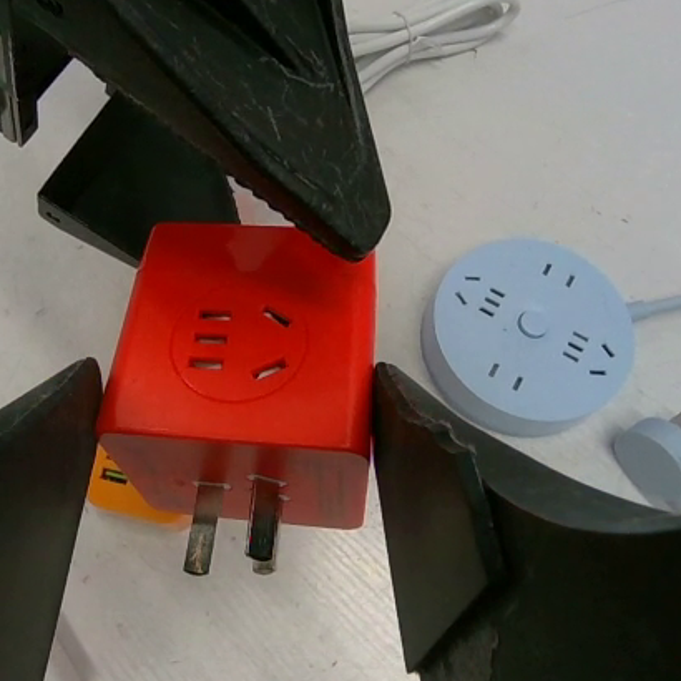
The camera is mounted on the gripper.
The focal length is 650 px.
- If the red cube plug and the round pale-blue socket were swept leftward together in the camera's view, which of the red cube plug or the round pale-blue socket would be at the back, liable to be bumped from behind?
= the round pale-blue socket
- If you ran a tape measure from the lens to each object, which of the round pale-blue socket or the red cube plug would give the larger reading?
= the round pale-blue socket
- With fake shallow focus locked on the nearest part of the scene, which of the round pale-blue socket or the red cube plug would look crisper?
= the red cube plug
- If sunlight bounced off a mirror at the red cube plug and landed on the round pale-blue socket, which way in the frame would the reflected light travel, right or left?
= right
